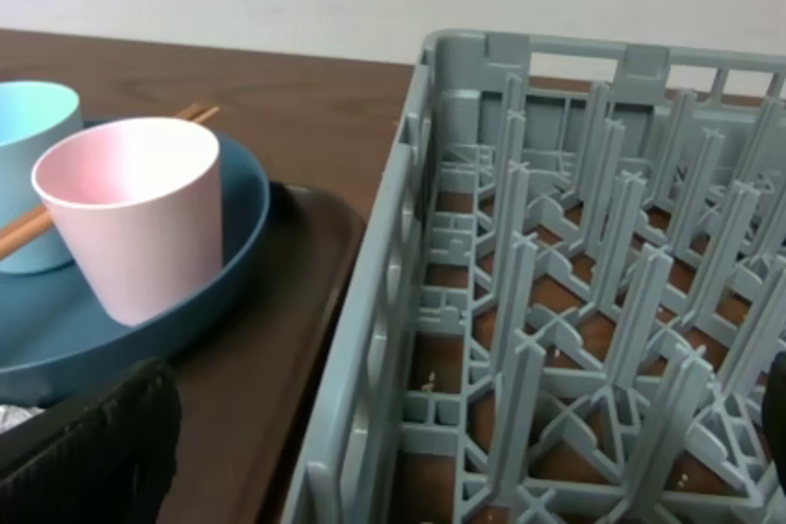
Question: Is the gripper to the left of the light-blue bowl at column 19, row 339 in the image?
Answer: no

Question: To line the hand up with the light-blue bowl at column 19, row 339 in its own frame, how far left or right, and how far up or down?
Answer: 20.9 centimeters to the left; 11.3 centimeters down

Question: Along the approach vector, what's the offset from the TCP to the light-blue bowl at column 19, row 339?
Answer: ~15.5 centimeters

